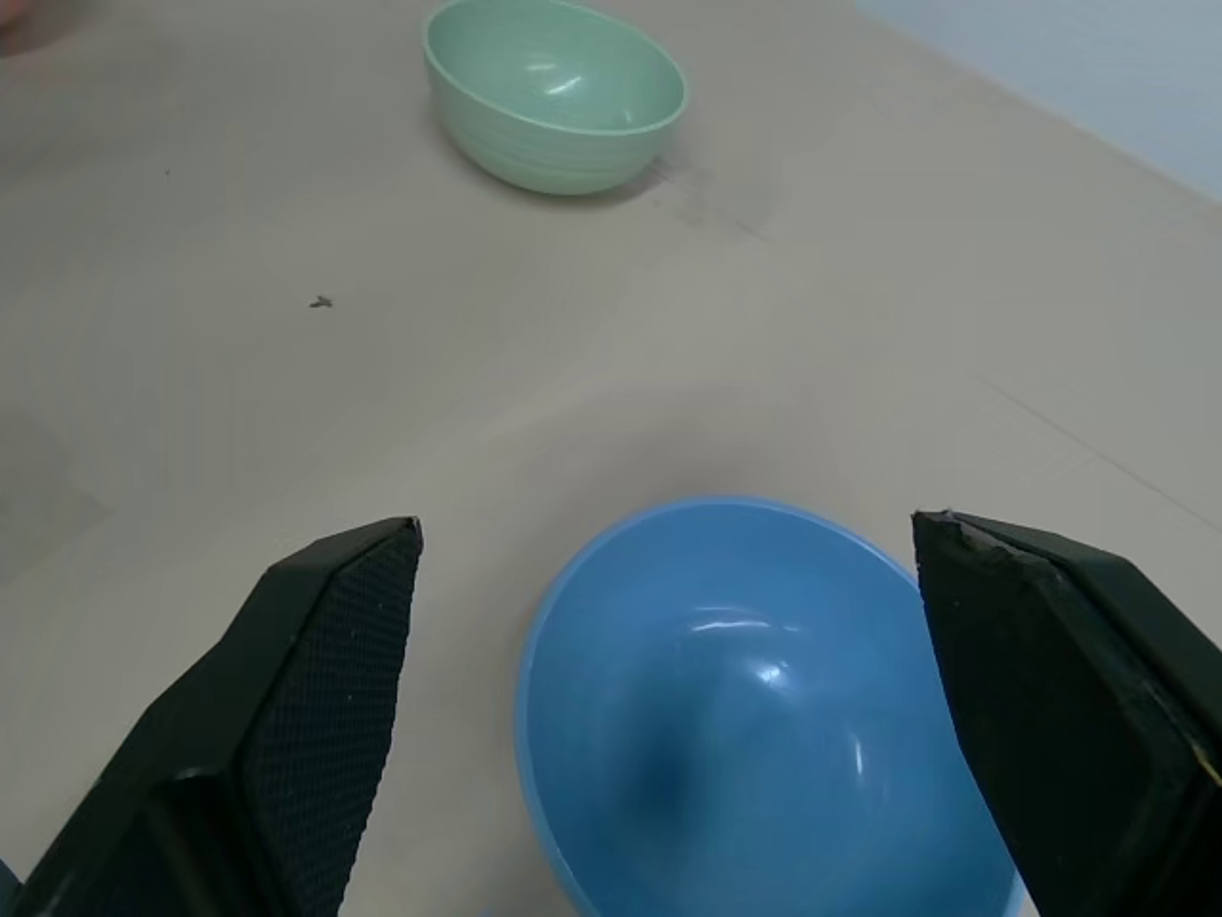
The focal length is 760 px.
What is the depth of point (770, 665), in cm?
23.4
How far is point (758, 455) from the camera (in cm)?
30.7
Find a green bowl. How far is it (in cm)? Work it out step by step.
Pixel: (554, 94)
Opposite edges: (434, 97), (686, 97)
Size in the image = 686 − 434 = 252 px
Actual size ≈ 12.2 cm
Depth = focal length × actual size ÷ size in the image = 760 × 12.2 ÷ 252 = 36.8 cm
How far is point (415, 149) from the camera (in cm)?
37.2
